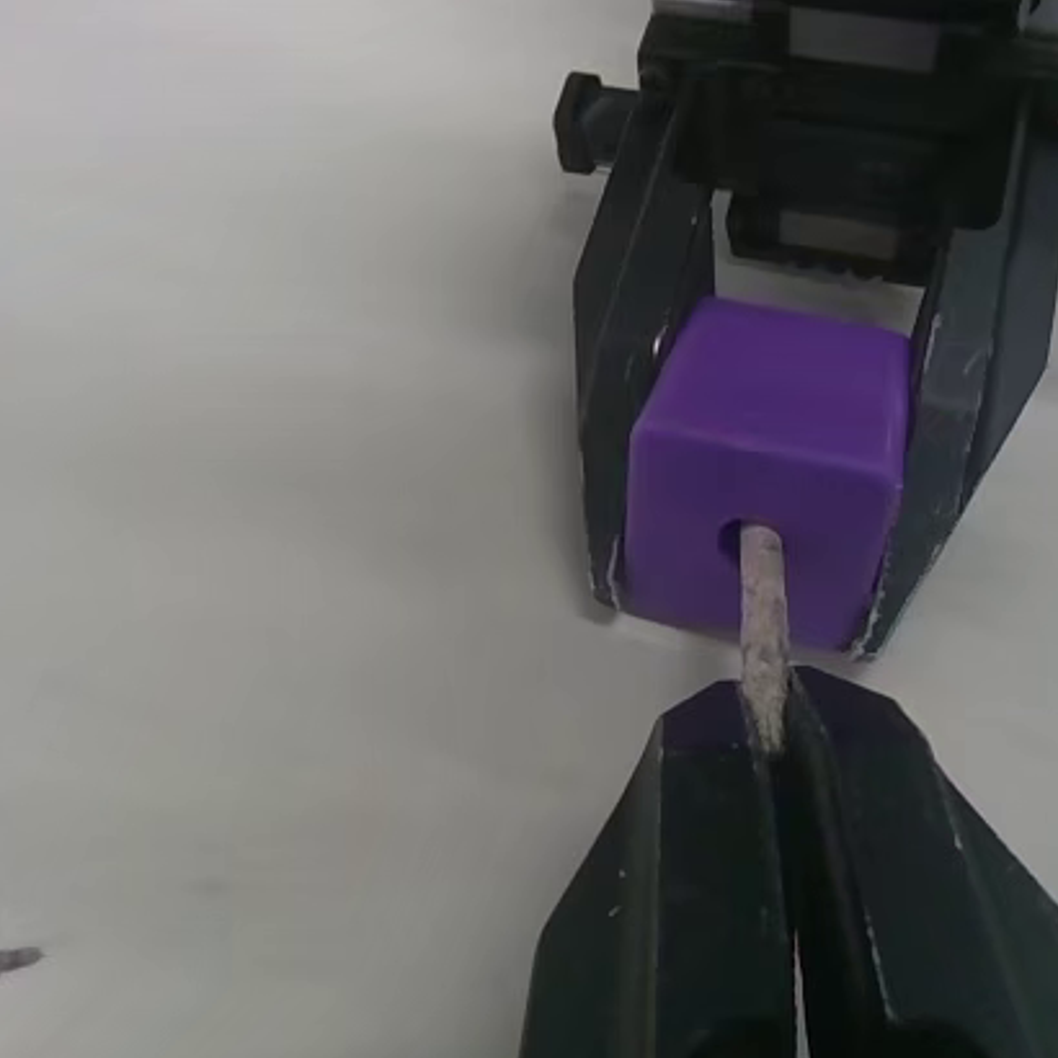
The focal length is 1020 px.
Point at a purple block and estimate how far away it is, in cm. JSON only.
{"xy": [770, 496], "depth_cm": 11.4}
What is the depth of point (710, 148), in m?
0.14
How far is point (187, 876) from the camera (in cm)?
10.8
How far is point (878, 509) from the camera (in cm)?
11.2
